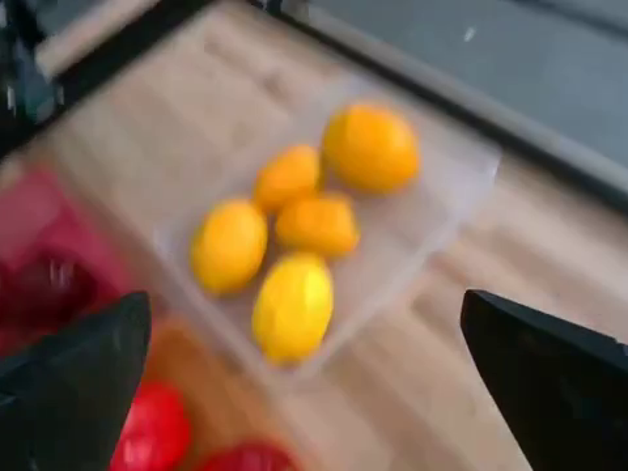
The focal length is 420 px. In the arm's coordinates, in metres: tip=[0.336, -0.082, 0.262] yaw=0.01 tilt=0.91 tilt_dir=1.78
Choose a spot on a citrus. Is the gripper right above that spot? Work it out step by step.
Citrus: pixel (293, 305)
Going straight down, the gripper lands at: (368, 426)
Error right in the image ≈ -0.045 m
Error up in the image ≈ 0.081 m
Image right, in the arm's axes = (cos(yaw), sin(yaw)) = (cos(0.01), sin(0.01)) = (1.000, 0.010)
Image up, in the arm's axes = (-sin(yaw), cos(yaw)) = (-0.010, 1.000)
Move = error right × image right + error up × image up = -0.045 × (1.000, 0.010) + 0.081 × (-0.010, 1.000) = (-0.046, 0.081) m
Goal = tip + move = (0.336, -0.082) + (-0.046, 0.081) = (0.290, -0.001) m
Distance to move = √((-0.046)² + 0.081²) = 0.093 m
Lined up (within 0.02 m)? 0.093 ≥ 0.02, so no
